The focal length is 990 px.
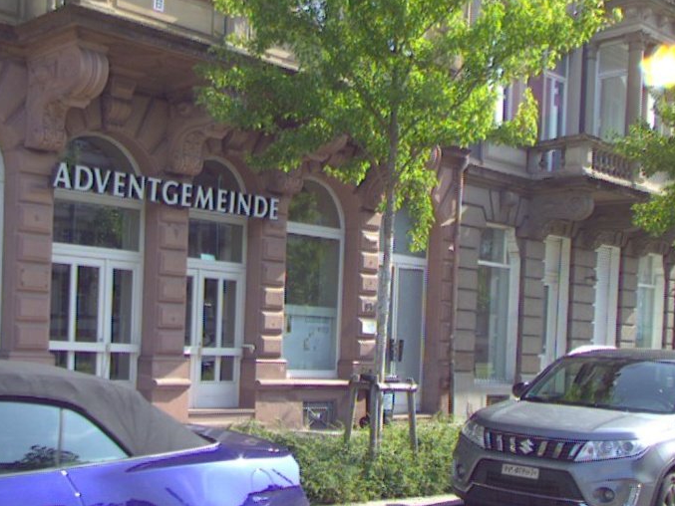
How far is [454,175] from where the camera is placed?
19442 mm

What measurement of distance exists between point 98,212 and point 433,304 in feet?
22.3

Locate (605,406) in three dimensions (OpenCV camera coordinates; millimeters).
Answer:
(2194, 1261, 8674)

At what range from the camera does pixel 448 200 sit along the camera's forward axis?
1918 centimetres

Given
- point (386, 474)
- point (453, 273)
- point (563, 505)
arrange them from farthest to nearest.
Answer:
point (453, 273) > point (386, 474) > point (563, 505)

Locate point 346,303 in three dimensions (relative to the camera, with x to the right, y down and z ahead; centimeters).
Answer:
(11, 84, 1741)

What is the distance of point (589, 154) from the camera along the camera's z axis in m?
20.8

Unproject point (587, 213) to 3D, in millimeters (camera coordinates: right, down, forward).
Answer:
(4862, -690, 21074)

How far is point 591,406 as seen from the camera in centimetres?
872

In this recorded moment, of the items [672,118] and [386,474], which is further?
[672,118]

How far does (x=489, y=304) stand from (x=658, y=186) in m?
5.24

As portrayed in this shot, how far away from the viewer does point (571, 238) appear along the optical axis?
2298 centimetres

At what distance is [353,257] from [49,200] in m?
5.46

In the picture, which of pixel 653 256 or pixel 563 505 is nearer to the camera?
pixel 563 505

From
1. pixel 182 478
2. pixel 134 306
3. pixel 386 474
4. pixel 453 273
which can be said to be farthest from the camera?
pixel 453 273

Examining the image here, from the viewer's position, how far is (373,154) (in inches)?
419

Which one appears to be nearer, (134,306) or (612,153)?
(134,306)

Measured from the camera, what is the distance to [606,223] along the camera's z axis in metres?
22.9

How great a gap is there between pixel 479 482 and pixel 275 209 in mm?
7934

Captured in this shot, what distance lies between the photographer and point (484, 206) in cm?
2016

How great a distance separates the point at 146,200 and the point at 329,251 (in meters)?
4.44

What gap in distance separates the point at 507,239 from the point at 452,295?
267cm

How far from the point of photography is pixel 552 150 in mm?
22579
